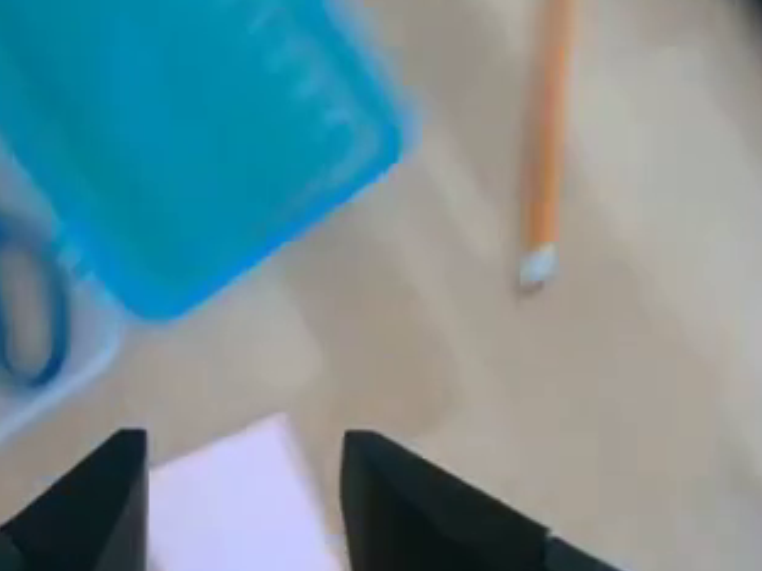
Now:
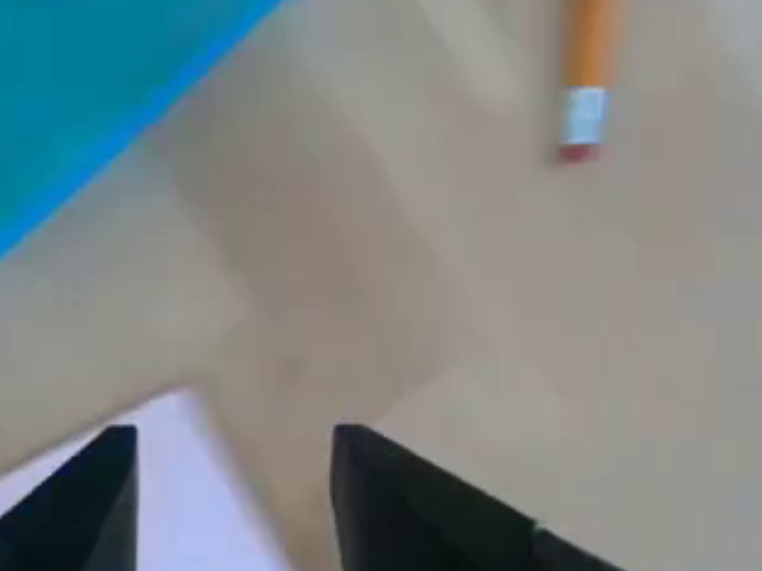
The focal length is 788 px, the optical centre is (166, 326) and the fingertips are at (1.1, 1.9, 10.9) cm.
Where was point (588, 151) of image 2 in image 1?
[541, 285]
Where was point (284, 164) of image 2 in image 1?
[357, 282]
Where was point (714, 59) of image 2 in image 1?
[615, 242]
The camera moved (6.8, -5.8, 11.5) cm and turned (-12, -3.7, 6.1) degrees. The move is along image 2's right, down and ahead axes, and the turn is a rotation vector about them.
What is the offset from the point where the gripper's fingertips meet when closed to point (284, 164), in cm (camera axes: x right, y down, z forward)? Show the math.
Same point in image 1: (357, 282)
Lens distortion: small
With the camera's turn undone = (357, 282) rotated by (12, 3.7, -6.1) degrees = (405, 85)
Disparity in x = 405 − 284 = 121 px
Pixels from centre = 405 − 166 = 239 px
Depth = (focal length × move right − pixels from centre × move ahead) ÷ disparity = (788 × 6.8 − 239 × 11.5) ÷ 121 = (5358.4 − 2748.5) ÷ 121 = 2609.9 ÷ 121 = 21.6 cm
Right of the camera = (x − centre x) × depth ÷ focal length = (284 − 166) × 21.6 ÷ 788 = 3.2 cm
Down from the camera = (y − centre y) × depth ÷ focal length = (164 − 326) × 21.6 ÷ 788 = -4.4 cm
From the fingertips = (right, down, depth) − fingertips = (3.2, -4.4, 21.6) − (1.1, 1.9, 10.9) = (2.1, -6.3, 10.7) cm
Between the fingers? no
